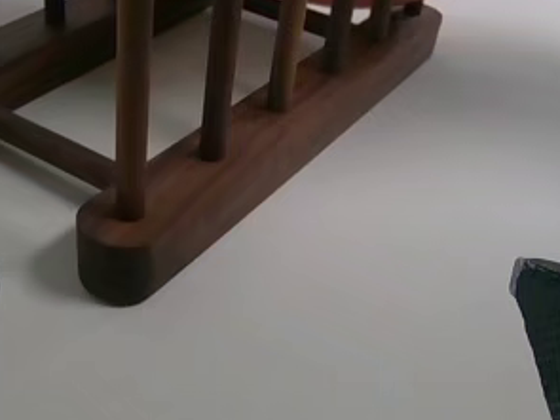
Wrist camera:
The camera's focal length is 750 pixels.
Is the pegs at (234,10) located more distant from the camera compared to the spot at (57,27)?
nope
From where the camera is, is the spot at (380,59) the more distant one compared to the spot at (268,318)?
yep
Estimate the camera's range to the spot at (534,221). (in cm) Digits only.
22.7
